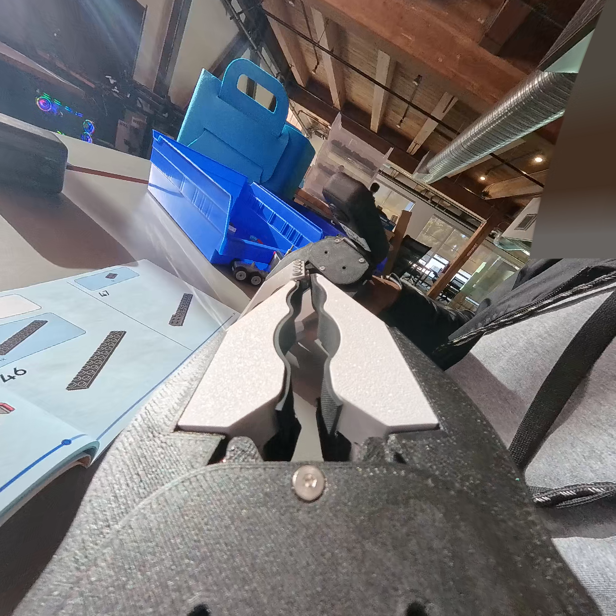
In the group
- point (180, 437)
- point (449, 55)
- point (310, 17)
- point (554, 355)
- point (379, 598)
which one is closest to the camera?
point (379, 598)

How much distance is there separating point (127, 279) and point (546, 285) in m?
0.390

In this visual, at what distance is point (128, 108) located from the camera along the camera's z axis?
3.060 metres

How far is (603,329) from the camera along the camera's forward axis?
16.4 centimetres

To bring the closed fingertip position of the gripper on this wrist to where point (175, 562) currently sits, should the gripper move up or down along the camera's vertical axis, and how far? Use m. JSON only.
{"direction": "down", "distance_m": 0.057}

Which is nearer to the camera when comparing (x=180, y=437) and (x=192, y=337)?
(x=180, y=437)

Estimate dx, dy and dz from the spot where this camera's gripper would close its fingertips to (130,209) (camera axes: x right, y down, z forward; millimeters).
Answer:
(-269, -133, 238)

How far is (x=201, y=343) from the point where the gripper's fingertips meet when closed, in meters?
0.134

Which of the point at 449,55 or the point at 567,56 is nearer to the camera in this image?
the point at 567,56

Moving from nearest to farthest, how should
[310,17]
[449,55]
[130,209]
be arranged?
1. [130,209]
2. [449,55]
3. [310,17]

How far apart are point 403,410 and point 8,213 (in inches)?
14.60

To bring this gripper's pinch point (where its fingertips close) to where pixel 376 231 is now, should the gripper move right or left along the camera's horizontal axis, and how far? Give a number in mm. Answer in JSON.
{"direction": "right", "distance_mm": 65}

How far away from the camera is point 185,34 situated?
404.9cm

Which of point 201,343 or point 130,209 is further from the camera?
point 130,209

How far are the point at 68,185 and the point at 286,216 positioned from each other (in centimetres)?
34.0

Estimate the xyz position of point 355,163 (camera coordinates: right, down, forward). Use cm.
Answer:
(33.0, -99.4, 177.8)

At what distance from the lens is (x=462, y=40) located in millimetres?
2894

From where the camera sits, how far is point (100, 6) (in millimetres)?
2984

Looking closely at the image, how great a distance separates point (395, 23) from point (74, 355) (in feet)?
14.692

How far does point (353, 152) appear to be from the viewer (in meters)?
1.757

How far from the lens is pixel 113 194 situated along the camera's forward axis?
40.5 centimetres

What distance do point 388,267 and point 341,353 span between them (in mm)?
2081

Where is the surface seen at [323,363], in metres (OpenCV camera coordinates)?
(0.019, 0.068, 0.315)

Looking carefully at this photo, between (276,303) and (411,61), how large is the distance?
442.2cm

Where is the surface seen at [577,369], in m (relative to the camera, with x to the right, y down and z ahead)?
(0.177, 0.040, 0.169)

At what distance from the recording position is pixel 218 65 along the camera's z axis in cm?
486.8

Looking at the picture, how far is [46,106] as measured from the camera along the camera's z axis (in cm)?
235.0
